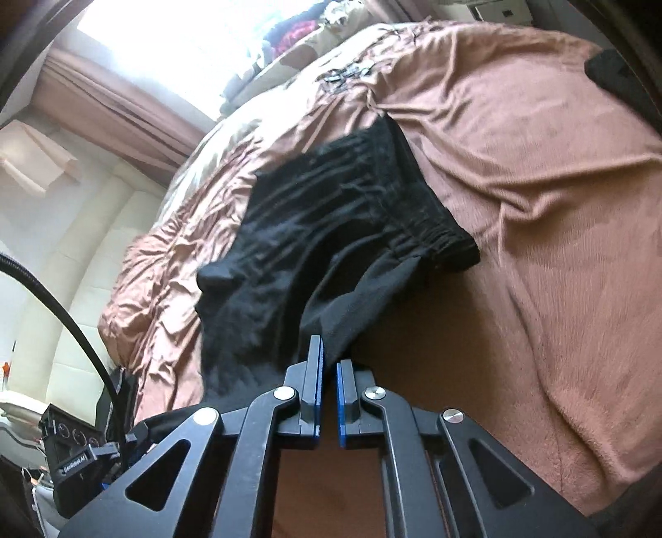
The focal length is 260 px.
dist pixel (206, 250) to pixel (527, 122) (centimetres):
68.4
pixel (189, 211) depth from viewpoint (centimetres):
94.4
distance from pixel (391, 237) to pixel (277, 160) (centimetres):
39.6
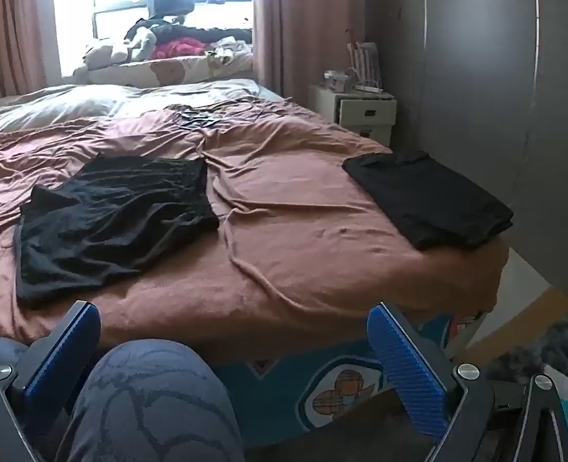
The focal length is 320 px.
dist pixel (203, 5) to pixel (424, 213) (centimetres):
224.5
pixel (33, 6) depth from viewpoint (centimetres):
115.5
distance from pixel (33, 6) to pixel (215, 284) (centimetres):
207.2
